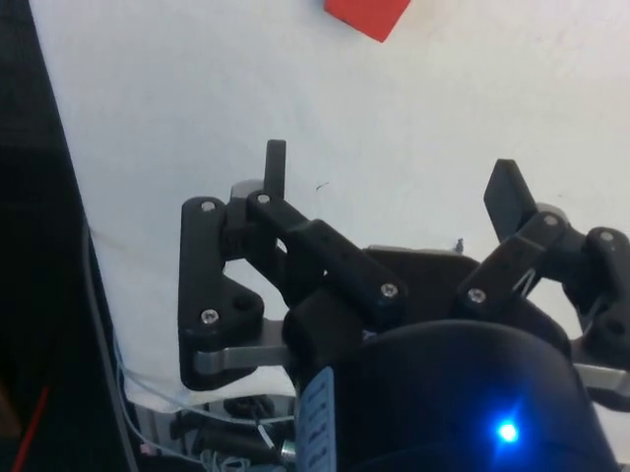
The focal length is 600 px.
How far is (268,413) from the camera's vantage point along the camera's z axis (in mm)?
868

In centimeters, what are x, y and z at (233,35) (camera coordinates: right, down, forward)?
(-6.6, -16.7, 47.6)

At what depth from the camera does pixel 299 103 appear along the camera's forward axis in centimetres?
51.5

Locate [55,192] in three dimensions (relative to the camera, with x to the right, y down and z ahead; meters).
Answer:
(-0.547, -0.114, 1.264)

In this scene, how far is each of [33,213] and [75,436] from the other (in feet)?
1.573

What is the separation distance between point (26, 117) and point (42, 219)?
0.214m

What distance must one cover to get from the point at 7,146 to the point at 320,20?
104.2 centimetres

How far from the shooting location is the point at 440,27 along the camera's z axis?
0.465 metres

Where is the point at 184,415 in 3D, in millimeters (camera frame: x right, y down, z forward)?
(-192, 245, 874)

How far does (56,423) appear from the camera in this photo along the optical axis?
1015mm

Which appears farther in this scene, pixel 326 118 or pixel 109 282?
pixel 109 282

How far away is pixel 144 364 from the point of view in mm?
785

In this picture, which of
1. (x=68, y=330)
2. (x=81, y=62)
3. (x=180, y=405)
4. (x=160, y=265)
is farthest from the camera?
(x=68, y=330)

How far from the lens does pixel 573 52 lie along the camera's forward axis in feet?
1.562

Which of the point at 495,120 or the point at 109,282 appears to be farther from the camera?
the point at 109,282

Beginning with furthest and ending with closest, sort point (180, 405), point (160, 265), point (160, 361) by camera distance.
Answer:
1. point (180, 405)
2. point (160, 361)
3. point (160, 265)

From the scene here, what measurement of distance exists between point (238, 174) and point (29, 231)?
823 millimetres

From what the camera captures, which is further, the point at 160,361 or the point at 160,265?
the point at 160,361

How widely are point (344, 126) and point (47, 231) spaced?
902mm

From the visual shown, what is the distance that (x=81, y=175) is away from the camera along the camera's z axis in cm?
57.6

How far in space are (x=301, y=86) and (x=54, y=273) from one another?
33.76 inches

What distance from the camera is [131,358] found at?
0.777 metres

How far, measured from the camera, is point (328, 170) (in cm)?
56.2
